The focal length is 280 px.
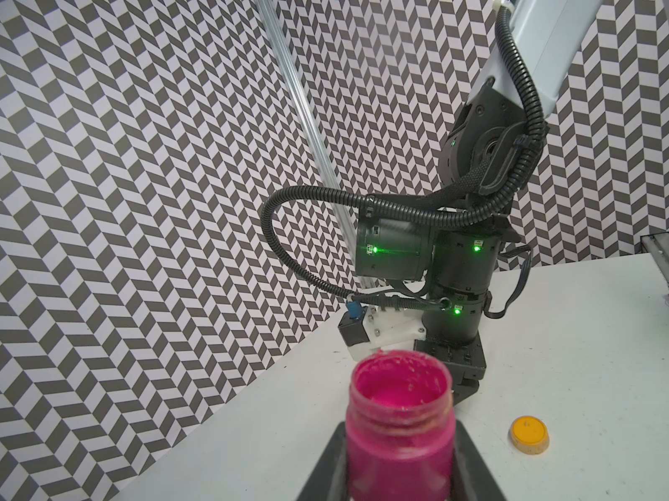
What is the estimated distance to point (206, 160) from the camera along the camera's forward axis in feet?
2.102

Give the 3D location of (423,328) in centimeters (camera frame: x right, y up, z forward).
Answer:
(9.0, -7.3, 26.4)

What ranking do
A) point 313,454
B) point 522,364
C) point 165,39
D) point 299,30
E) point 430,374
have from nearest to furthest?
1. point 430,374
2. point 522,364
3. point 313,454
4. point 165,39
5. point 299,30

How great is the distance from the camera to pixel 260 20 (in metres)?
0.774

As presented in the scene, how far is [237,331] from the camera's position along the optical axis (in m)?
0.622

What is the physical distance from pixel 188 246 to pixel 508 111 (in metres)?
0.571

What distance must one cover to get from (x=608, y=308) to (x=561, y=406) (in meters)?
0.188

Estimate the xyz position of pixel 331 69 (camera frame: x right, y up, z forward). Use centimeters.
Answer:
(0.4, 42.6, 74.8)

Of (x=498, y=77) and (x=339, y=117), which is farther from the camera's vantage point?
(x=339, y=117)

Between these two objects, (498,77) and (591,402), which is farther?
(591,402)

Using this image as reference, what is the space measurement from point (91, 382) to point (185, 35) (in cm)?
61.0

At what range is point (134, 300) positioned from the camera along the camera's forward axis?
1.736 feet

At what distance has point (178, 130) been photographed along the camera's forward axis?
2.018ft

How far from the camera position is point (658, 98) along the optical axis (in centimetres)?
39.7

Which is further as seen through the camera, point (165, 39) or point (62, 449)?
point (165, 39)

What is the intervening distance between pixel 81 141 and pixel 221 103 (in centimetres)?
25.4

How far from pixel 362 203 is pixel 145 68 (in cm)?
57.6

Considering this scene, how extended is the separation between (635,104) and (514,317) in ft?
1.365

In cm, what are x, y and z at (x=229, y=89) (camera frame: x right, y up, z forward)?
(-21.9, 33.0, 69.6)

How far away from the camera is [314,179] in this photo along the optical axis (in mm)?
825

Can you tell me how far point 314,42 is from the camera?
0.752 metres

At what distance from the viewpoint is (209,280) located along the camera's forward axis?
23.89 inches

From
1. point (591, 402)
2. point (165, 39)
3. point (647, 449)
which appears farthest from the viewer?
point (165, 39)
